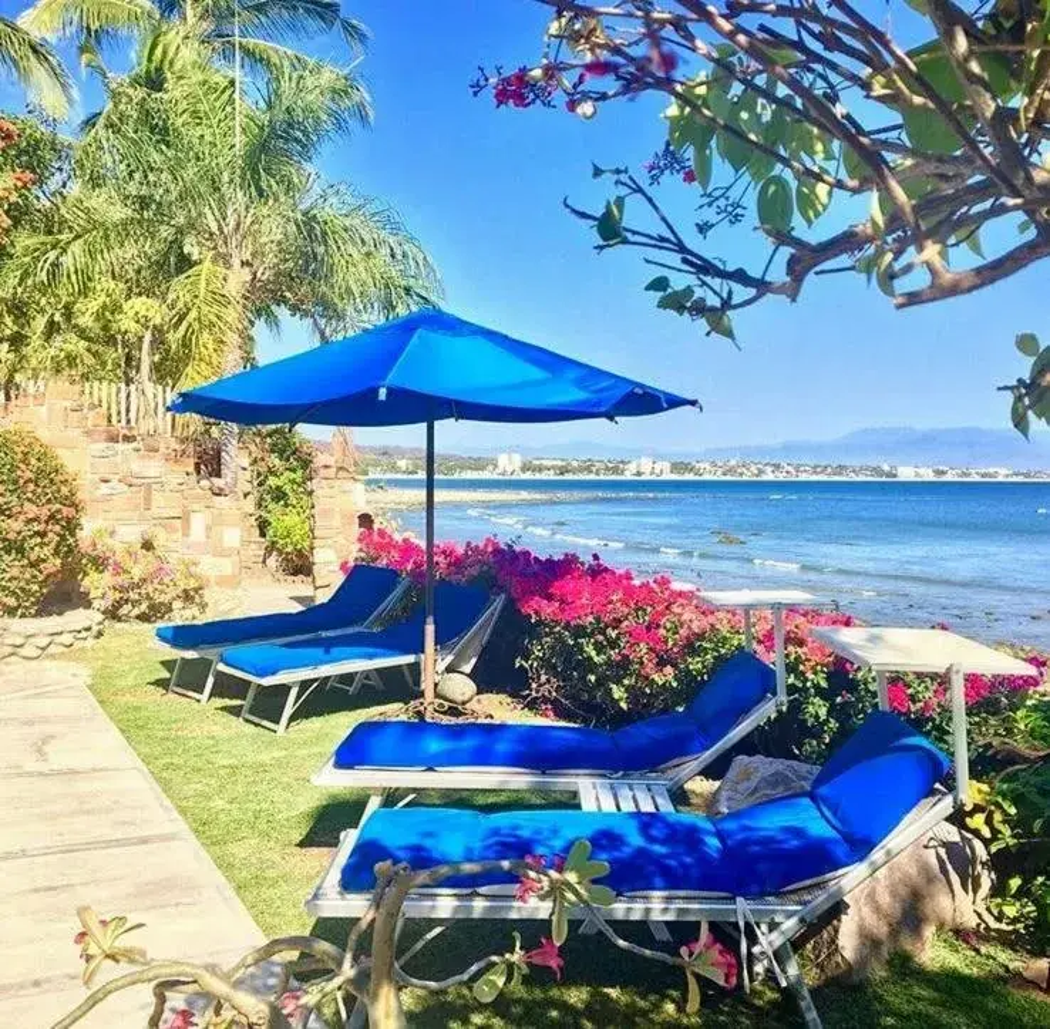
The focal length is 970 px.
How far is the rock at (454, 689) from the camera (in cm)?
723.4
